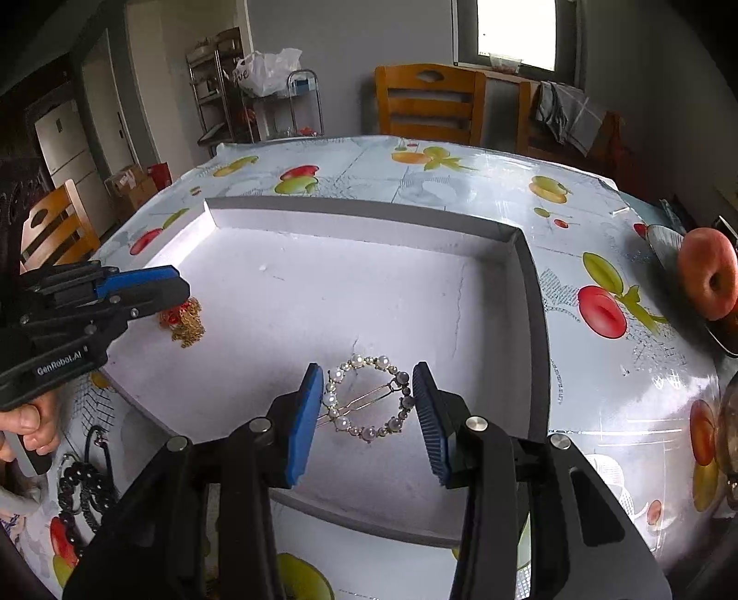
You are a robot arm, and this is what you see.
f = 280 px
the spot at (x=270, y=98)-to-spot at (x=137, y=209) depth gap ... 52.1 cm
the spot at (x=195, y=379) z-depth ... 15.2 cm
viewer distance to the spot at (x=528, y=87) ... 63.4 cm
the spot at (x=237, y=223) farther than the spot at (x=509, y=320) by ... 9.7 cm
